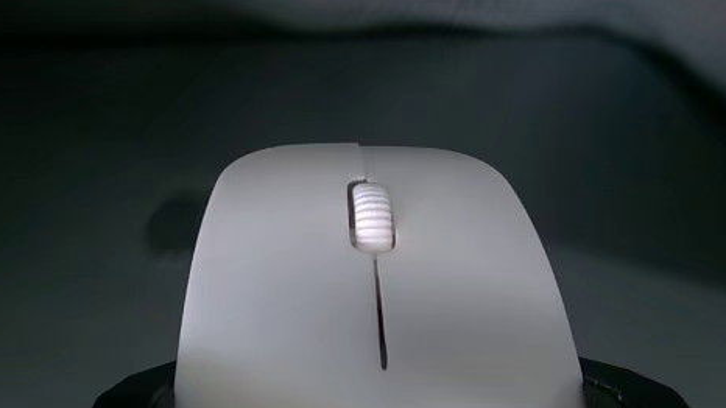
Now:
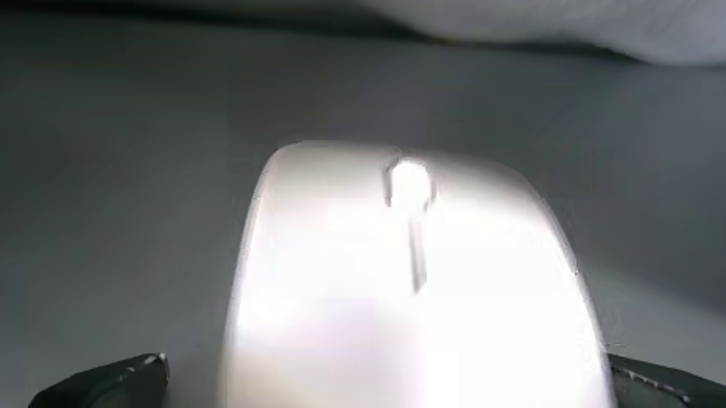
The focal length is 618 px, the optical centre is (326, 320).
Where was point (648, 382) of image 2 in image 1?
on the gripper
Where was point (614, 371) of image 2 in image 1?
on the gripper
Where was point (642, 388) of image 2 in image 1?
on the gripper
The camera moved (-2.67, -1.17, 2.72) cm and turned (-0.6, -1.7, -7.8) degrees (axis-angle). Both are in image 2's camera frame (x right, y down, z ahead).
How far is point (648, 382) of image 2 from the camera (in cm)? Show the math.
Same point in image 1: it moves with the camera, so can't triangulate
Depth by eye ≈ 8.1 cm
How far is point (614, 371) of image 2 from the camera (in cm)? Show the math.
Same point in image 1: it moves with the camera, so can't triangulate
Depth by eye ≈ 8.9 cm
